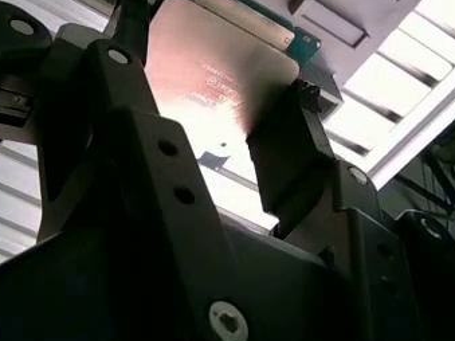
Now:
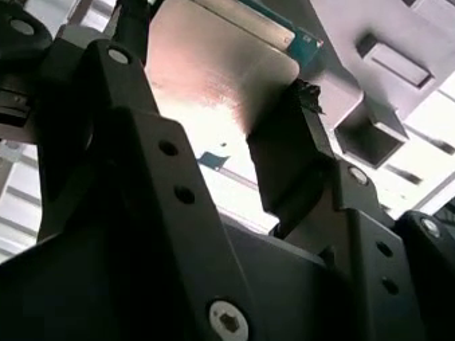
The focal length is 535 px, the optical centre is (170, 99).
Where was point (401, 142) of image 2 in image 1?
[335, 105]
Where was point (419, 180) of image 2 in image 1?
[365, 151]
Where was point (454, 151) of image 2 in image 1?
[400, 119]
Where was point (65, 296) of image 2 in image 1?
on the gripper
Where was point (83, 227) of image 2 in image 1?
on the gripper
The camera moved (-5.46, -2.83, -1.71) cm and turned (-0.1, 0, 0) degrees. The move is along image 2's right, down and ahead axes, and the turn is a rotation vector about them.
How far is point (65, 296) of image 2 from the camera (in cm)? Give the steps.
Match in image 1: it moves with the camera, so can't triangulate
Estimated depth ≈ 6.5 cm
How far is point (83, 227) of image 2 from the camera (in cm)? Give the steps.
Match in image 1: it moves with the camera, so can't triangulate
Estimated depth ≈ 7.8 cm
